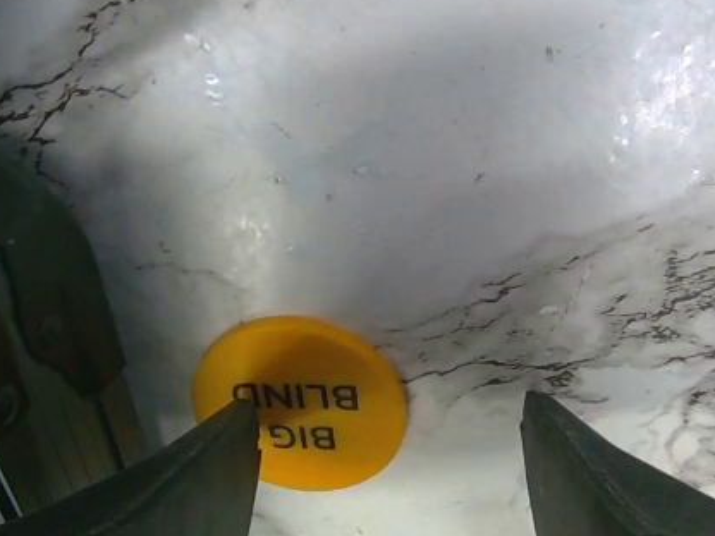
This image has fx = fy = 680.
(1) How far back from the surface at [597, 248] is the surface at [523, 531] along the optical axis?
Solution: 41 millimetres
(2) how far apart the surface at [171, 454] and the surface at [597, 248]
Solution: 84 millimetres
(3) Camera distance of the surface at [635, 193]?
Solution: 120 millimetres
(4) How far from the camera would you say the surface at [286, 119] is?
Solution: 123 millimetres
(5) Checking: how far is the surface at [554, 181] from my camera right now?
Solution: 121 millimetres
